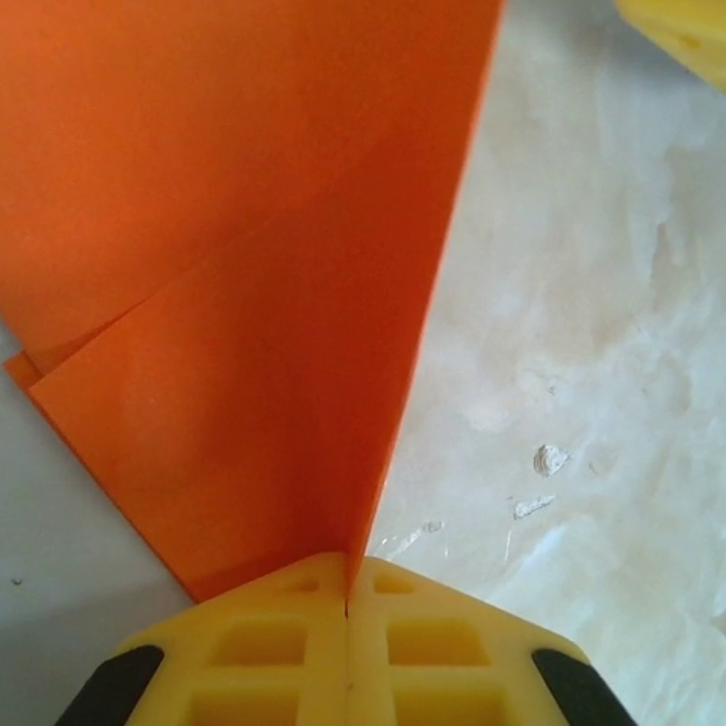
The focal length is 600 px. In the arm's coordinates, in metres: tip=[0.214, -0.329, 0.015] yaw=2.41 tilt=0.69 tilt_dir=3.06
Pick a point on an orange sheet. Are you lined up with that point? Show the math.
Orange sheet: at (192, 195)
Where the gripper would land if it went straight down: (337, 578)
Gap right in the image ~ -0.024 m
Gap up in the image ~ 0.058 m
Image right, in the arm's axes = (cos(yaw), sin(yaw)) = (cos(2.41), sin(2.41)) = (-0.744, 0.668)
Image up, in the arm's axes = (-sin(yaw), cos(yaw)) = (-0.668, -0.744)
Move = gap right * image right + gap up * image up = -0.024 * (-0.744, 0.668) + 0.058 * (-0.668, -0.744) = (-0.021, -0.059) m
Target = tip + move = (0.214, -0.329) + (-0.021, -0.059) = (0.193, -0.388) m
Distance to move = sqrt((-0.021)**2 + (-0.059)**2) = 0.063 m
Lined up (within 0.02 m)? 0.063 >= 0.02, so no
